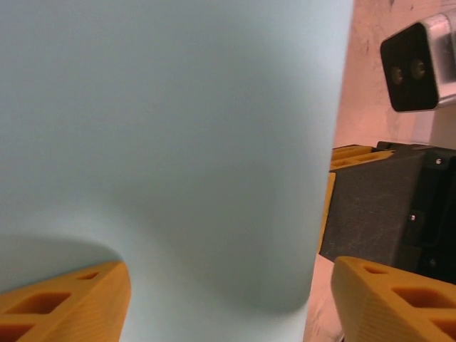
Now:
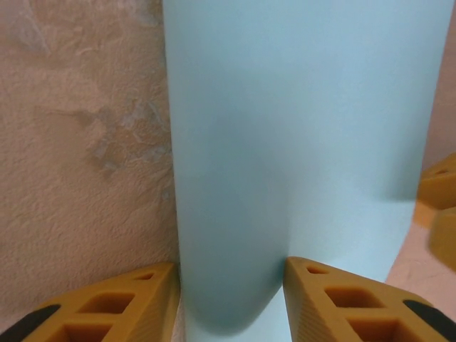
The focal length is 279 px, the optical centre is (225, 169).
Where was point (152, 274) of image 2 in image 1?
on the gripper
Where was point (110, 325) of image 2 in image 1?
on the gripper
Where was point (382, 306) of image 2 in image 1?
on the gripper
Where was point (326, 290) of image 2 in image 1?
on the gripper
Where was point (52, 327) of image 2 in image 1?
on the gripper
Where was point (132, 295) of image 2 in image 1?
on the gripper
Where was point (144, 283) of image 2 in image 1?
on the gripper
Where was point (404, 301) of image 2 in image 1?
on the gripper
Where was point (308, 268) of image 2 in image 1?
on the gripper
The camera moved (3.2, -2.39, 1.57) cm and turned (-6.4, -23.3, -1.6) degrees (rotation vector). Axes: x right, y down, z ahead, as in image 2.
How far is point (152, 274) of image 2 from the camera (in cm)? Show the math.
In image 1: it moves with the camera, so can't triangulate
Depth ~ 8.1 cm
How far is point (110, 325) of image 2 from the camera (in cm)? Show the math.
In image 1: it moves with the camera, so can't triangulate
Depth ~ 5.8 cm
